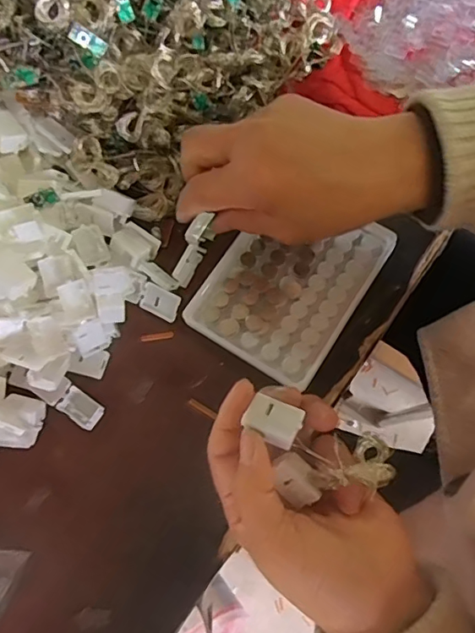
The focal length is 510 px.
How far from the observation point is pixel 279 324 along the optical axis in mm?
336

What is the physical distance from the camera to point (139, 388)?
34.6 centimetres

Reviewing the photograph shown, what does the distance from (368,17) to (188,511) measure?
1.346ft

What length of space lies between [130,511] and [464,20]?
1.489 ft

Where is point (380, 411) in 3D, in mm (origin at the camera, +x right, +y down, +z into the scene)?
(292, 193, 1027)

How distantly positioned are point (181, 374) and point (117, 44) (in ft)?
0.735

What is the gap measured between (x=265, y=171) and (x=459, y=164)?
96 mm

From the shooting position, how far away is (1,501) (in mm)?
328

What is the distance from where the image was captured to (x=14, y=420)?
316 millimetres

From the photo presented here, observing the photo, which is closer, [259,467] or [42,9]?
[259,467]

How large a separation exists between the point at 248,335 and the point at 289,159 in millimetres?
123

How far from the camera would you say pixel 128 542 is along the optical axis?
31.9 cm

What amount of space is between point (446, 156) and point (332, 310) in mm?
122

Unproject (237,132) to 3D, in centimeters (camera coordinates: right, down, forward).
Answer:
(0.0, -9.7, 27.0)

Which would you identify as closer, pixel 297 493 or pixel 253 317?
pixel 297 493

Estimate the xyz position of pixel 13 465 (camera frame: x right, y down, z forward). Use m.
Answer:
(-0.145, 0.097, 0.334)

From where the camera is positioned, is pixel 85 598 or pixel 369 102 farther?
pixel 369 102

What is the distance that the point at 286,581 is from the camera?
0.234 metres

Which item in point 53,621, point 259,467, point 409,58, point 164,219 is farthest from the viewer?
point 409,58

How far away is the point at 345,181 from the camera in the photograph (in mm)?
260

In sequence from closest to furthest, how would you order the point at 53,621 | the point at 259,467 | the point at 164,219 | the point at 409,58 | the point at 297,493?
the point at 259,467 < the point at 297,493 < the point at 53,621 < the point at 164,219 < the point at 409,58

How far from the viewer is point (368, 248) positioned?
1.159ft

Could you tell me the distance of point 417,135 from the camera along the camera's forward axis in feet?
0.857
